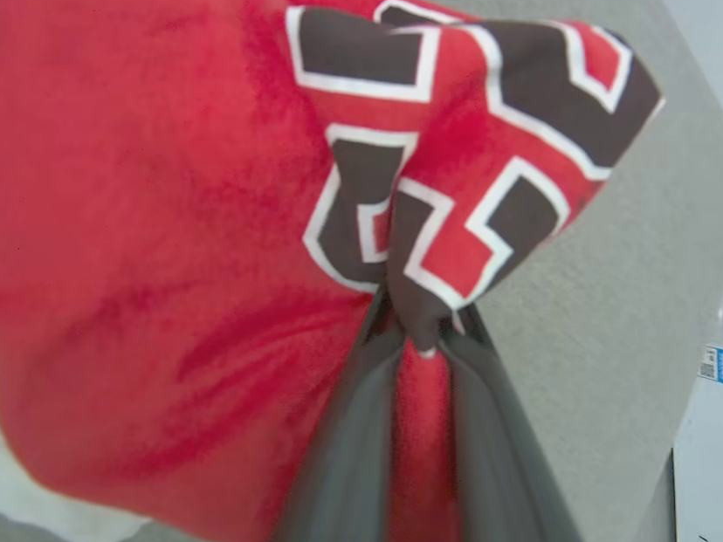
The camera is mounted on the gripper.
Q1. How far is the surface at (702, 292) from me, looking through this camera, in millimetres? Just the number.
A1. 274

Q2. How far is the surface at (615, 353) from me, looking through this camera, in millimetres? Just the number.
A2. 237

Q3. How far is the surface at (579, 430) from me, looking through this camera, in millimetres? Just the number.
A3. 231

Q4. How far is the surface at (648, 442) from me, looking through this camera, in millimetres? Just the number.
A4. 263

Q5. How far is the surface at (617, 192) from me, looking through this camera, in millimetres? Just the number.
A5. 224

Q6. How far is the surface at (671, 305) from me, looking through this camera, in millimetres? Just the number.
A6. 257

Q7. How far back from the lens is the surface at (702, 126), in millimetres? Just the number.
A7. 265

Q8. I need the actual distance from the surface at (671, 305) to the surface at (648, 442), not the on-screen one. Give it in millimetres. Just the number.
A8. 93

